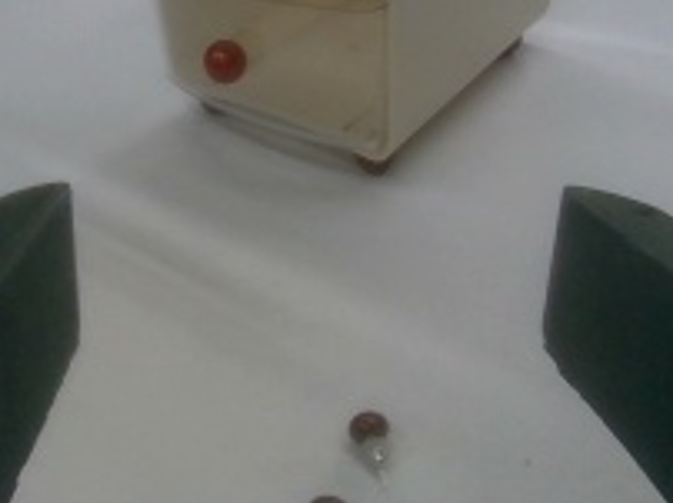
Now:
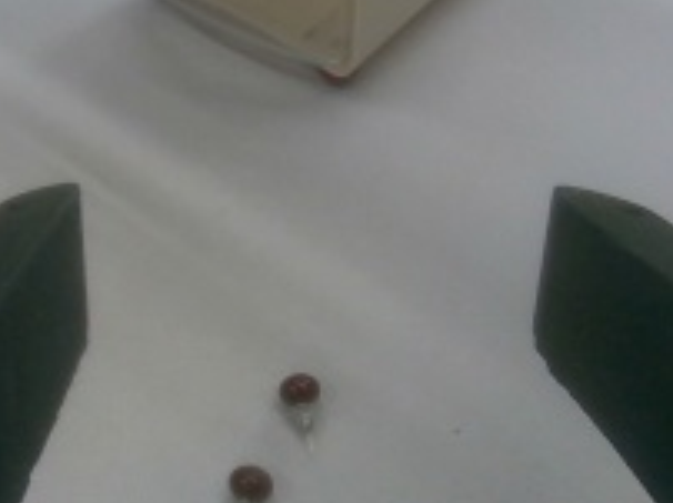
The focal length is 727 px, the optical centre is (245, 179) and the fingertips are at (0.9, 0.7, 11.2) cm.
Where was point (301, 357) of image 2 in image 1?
[365, 400]
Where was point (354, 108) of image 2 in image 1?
[392, 192]
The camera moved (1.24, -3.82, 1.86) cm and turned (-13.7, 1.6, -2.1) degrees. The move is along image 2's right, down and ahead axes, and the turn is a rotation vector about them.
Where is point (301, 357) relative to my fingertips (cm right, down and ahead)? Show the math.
Match in image 1: (365, 400)
Lens distortion: small
With the camera's turn undone = (365, 400) rotated by (13.7, -1.6, 2.1) degrees = (335, 223)
Shift in y = 223 − 357 = -134 px
Pixels from centre = 223 − 179 = 44 px
Depth = (focal length × move down − pixels from centre × move ahead) ÷ shift = (727 × (-3.82) − 44 × 1.86) ÷ (-134) = (-2777.14 − 81.84) ÷ (-134) = -2858.98 ÷ (-134) = 21.3 cm
Right of the camera = (x − centre x) × depth ÷ focal length = (301 − 245) × 21.3 ÷ 727 = 1.6 cm
Down from the camera = (y − centre y) × depth ÷ focal length = (357 − 179) × 21.3 ÷ 727 = 5.2 cm
From the fingertips = (right, down, depth) − fingertips = (1.6, 5.2, 21.3) − (0.9, 0.7, 11.2) = (0.7, 4.5, 10.1) cm
Would closing now pinch that exact spot? no
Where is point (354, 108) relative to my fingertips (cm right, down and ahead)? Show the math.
Match in image 1: (392, 192)
Lens distortion: small
With the camera's turn undone = (392, 192) rotated by (13.7, -1.6, 2.1) degrees = (377, 21)
Shift in y = 21 − 108 = -87 px
Pixels from centre = 21 − 179 = -158 px
Depth = (focal length × move down − pixels from centre × move ahead) ÷ shift = (727 × (-3.82) − (-158) × 1.86) ÷ (-87) = (-2777.14 − (-293.88)) ÷ (-87) = -2483.26 ÷ (-87) = 28.5 cm
Right of the camera = (x − centre x) × depth ÷ focal length = (354 − 245) × 28.5 ÷ 727 = 4.3 cm
Down from the camera = (y − centre y) × depth ÷ focal length = (108 − 179) × 28.5 ÷ 727 = -2.8 cm
From the fingertips = (right, down, depth) − fingertips = (4.3, -2.8, 28.5) − (0.9, 0.7, 11.2) = (3.4, -3.5, 17.3) cm
Would closing now pinch that exact spot? no
